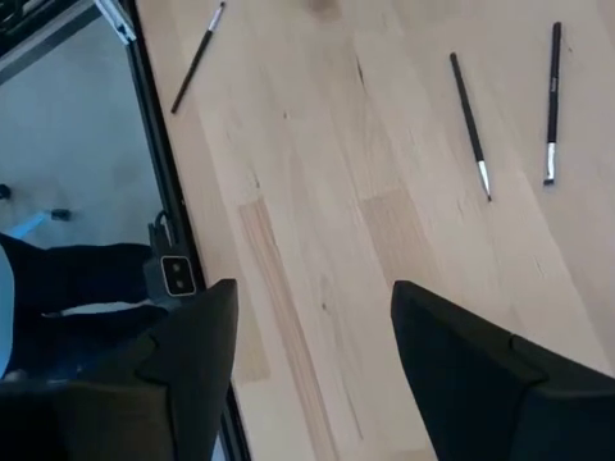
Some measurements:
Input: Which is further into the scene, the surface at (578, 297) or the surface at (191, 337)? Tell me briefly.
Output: Looks like the surface at (578, 297).
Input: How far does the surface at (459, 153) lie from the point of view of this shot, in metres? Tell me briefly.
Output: About 0.381 metres from the camera.
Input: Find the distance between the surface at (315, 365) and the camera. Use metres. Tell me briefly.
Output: It's 0.409 metres away.
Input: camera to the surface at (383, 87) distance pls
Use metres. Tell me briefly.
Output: Roughly 0.407 metres from the viewpoint.
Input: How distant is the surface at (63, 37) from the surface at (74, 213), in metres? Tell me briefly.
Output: 0.782 metres
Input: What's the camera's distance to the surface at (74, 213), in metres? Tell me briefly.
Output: The depth is 1.612 metres.
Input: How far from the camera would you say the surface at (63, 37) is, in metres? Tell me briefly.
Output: It's roughly 1.715 metres from the lens.
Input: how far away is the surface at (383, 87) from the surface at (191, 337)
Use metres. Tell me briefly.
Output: Best guess: 0.382 metres.
